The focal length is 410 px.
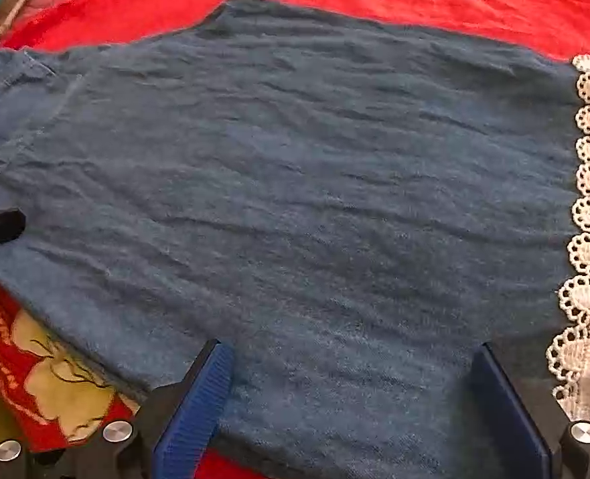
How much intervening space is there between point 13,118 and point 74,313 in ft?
0.695

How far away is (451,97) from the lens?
17.0 cm

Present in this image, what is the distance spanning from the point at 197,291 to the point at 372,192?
0.230 feet

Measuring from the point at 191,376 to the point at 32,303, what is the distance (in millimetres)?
100

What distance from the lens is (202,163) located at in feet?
0.562

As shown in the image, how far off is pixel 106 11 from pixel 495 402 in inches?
19.68

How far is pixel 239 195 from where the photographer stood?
0.155 m

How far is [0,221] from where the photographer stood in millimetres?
173

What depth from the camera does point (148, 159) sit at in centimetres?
18.2

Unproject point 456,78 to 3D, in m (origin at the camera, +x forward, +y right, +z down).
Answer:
(0.177, 0.076, -0.079)

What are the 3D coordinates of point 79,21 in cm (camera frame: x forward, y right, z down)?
(39.8, -27.1, -26.0)

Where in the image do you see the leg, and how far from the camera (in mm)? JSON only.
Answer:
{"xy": [322, 207], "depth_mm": 145}

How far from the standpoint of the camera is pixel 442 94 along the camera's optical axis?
0.172m

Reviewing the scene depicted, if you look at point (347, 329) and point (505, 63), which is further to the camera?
point (505, 63)

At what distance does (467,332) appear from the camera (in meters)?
0.109

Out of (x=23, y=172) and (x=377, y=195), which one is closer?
(x=377, y=195)

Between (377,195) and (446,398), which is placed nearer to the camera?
(446,398)

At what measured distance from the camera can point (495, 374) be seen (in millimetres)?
87
